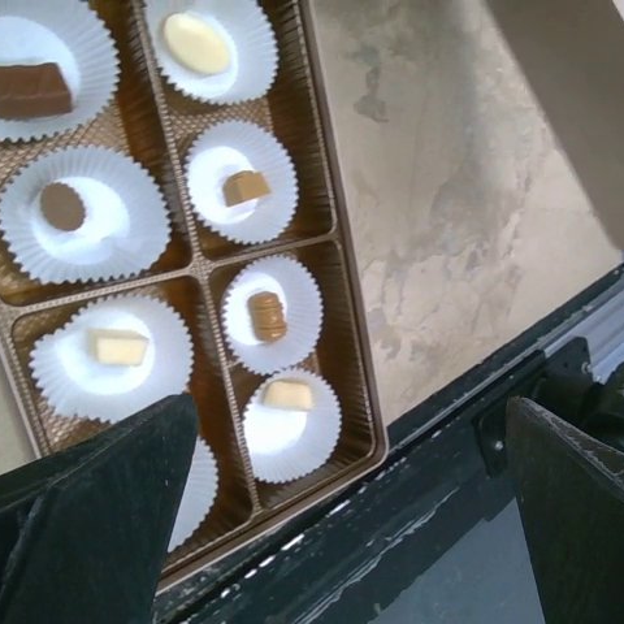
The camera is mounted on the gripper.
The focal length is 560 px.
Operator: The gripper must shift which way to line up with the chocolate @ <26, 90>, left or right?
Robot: left
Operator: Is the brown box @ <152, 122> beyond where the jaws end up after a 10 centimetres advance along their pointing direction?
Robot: Yep
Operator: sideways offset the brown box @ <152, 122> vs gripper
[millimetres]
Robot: left 109
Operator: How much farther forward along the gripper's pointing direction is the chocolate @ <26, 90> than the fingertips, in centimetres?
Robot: 17.8
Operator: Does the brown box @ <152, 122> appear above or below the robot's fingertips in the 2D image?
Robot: Above
